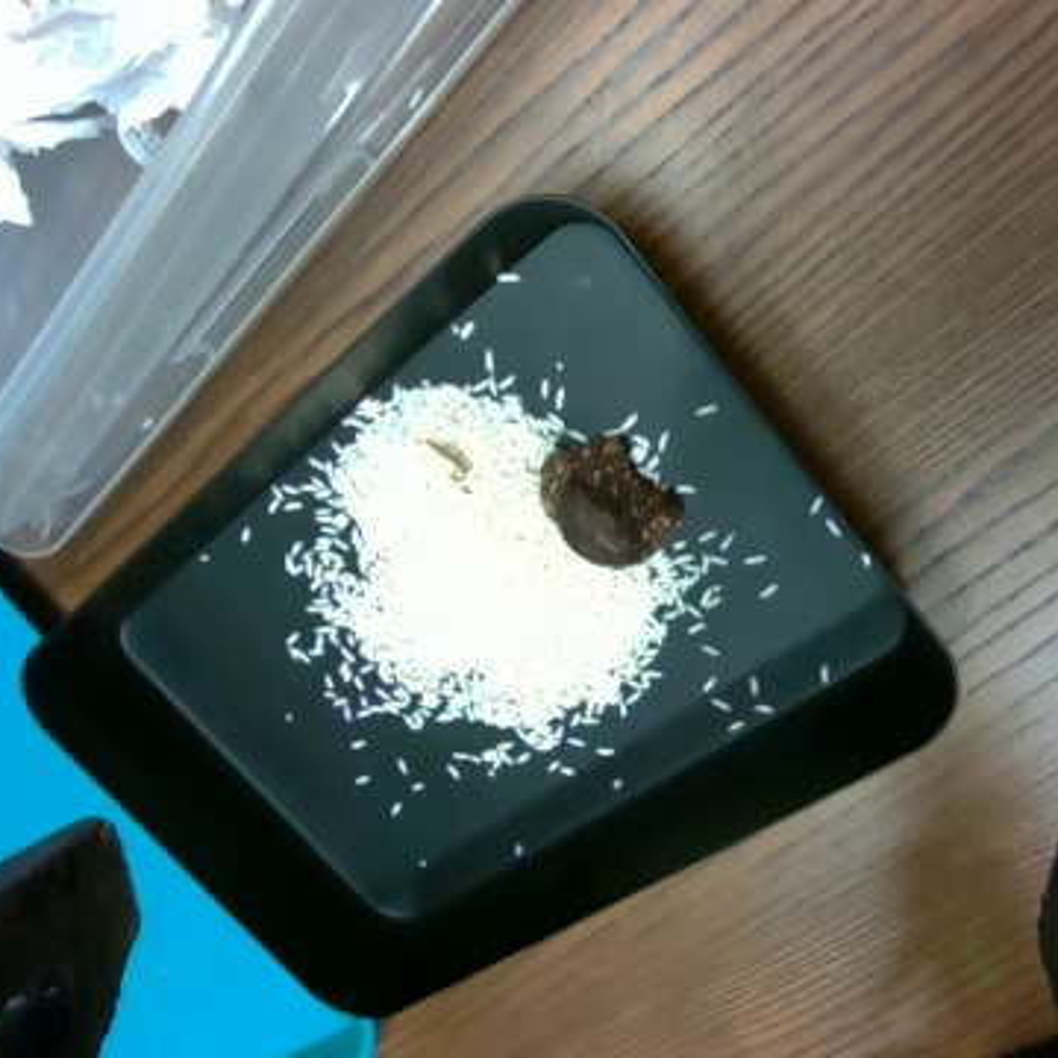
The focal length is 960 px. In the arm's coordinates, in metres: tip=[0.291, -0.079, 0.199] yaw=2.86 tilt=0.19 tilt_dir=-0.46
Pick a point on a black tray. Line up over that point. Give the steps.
Black tray: at (392, 894)
Going straight down, the gripper lands at: (715, 381)
Gap right in the image ≈ -0.119 m
Gap up in the image ≈ -0.218 m
Image right, in the arm's axes = (cos(yaw), sin(yaw)) = (cos(2.86), sin(2.86)) = (-0.961, 0.278)
Image up, in the arm's axes = (-sin(yaw), cos(yaw)) = (-0.278, -0.961)
Move = gap right · image right + gap up · image up = -0.119 · (-0.961, 0.278) + (-0.218) · (-0.278, -0.961) = (0.175, 0.176) m
Target = tip + move = (0.291, -0.079) + (0.175, 0.176) = (0.466, 0.097) m
Length of the move = √(0.175² + 0.176²) = 0.248 m
Lined up already (within 0.02 m)? 0.248 ≥ 0.02, so no
